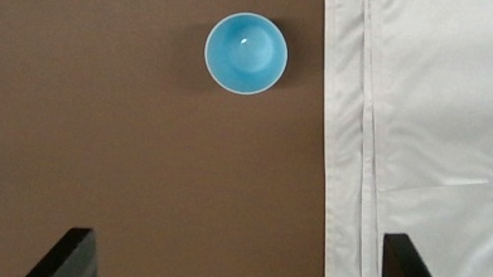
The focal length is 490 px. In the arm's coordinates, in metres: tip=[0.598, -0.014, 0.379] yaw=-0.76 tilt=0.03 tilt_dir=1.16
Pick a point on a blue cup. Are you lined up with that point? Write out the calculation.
Blue cup: pixel (246, 47)
Where the gripper would land: (266, 105)
Offset right in the image ≈ -0.020 m
Offset up in the image ≈ 0.066 m
Image right, in the arm's axes = (cos(yaw), sin(yaw)) = (cos(-0.76), sin(-0.76)) = (0.725, -0.689)
Image up, in the arm's axes = (-sin(yaw), cos(yaw)) = (0.689, 0.725)
Move = offset right * image right + offset up * image up = -0.020 * (0.725, -0.689) + 0.066 * (0.689, 0.725) = (0.031, 0.062) m
Goal = tip + move = (0.598, -0.014) + (0.031, 0.062) = (0.629, 0.048) m
Distance to move = sqrt(0.031^2 + 0.062^2) = 0.069 m
Lined up (within 0.02 m)? 0.069 >= 0.02, so no
